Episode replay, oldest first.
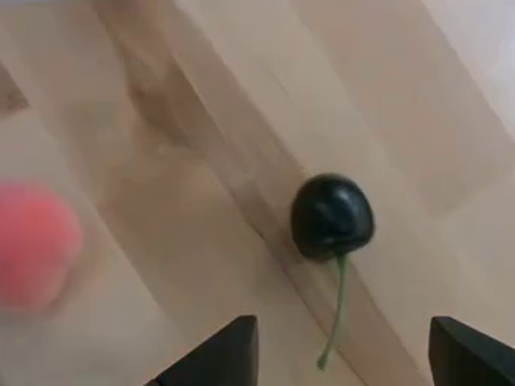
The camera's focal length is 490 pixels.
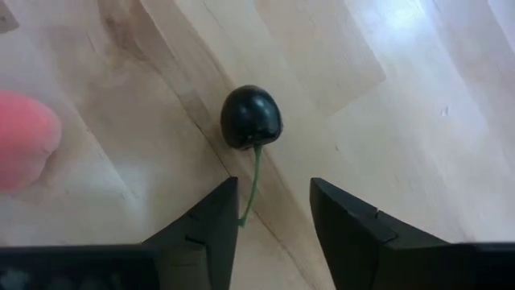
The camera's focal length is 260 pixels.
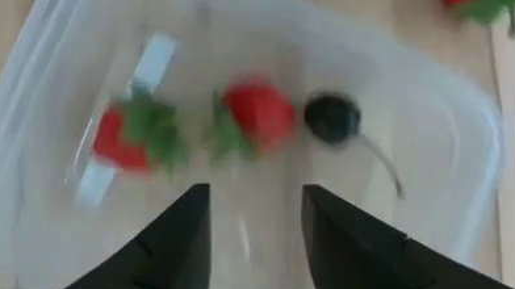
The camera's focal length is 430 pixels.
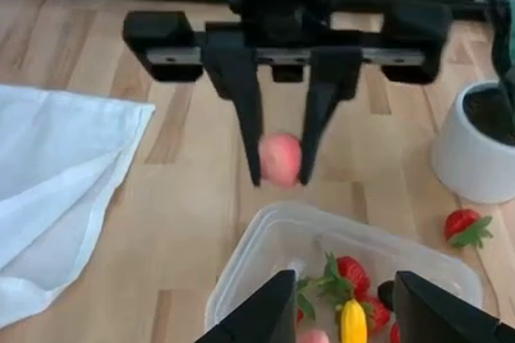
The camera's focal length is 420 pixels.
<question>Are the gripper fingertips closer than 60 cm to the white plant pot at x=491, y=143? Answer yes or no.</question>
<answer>Yes</answer>
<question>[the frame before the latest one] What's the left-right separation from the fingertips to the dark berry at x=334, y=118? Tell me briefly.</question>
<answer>3.5 cm to the right, more or less.</answer>
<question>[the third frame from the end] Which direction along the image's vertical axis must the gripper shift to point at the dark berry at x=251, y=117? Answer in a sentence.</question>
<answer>That's a move up.</answer>
